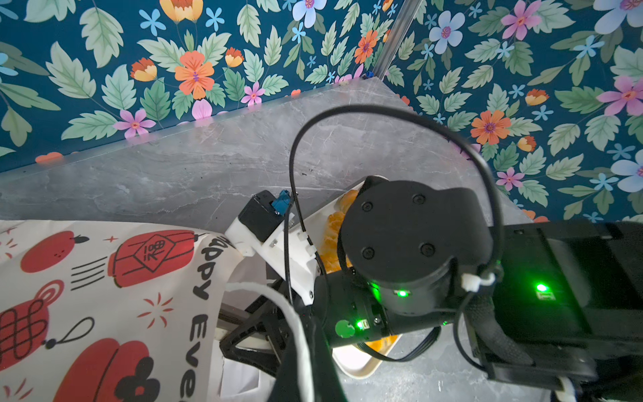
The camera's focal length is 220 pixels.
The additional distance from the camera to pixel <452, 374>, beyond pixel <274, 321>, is 0.170m.
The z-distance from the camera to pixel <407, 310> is 0.116m.
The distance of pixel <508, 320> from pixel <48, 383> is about 0.273m.
